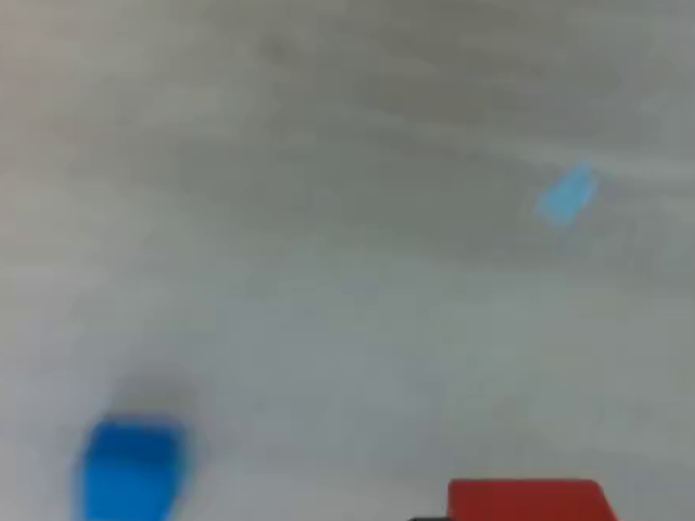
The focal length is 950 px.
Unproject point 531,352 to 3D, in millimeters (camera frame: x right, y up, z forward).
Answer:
(55, -28, 289)

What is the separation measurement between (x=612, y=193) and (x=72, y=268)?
156mm

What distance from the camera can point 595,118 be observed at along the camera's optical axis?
0.255 meters

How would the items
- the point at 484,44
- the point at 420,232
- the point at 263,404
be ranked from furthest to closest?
1. the point at 263,404
2. the point at 420,232
3. the point at 484,44

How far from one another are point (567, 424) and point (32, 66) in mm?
189

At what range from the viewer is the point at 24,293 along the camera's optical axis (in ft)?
0.934

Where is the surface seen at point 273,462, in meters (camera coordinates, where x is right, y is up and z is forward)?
(-0.024, -0.065, 0.310)

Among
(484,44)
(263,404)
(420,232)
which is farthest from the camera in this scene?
(263,404)

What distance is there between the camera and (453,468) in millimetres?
309

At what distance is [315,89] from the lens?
0.832 feet

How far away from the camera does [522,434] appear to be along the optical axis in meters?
0.303

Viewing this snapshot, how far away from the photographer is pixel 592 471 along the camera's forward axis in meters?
0.308

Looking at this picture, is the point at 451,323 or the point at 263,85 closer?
the point at 263,85

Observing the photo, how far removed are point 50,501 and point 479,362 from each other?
150 mm

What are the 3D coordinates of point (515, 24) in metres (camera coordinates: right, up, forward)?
(0.043, 0.060, 0.244)

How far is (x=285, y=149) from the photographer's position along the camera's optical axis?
0.858 ft

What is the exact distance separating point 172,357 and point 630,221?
14.1 cm

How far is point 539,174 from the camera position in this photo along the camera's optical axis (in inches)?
10.35

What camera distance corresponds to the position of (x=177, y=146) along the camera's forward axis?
0.860 feet

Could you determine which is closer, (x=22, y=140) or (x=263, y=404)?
(x=22, y=140)

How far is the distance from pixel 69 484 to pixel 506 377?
0.481 feet

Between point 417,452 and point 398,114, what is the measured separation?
11.3 centimetres

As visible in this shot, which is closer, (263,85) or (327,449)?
(263,85)
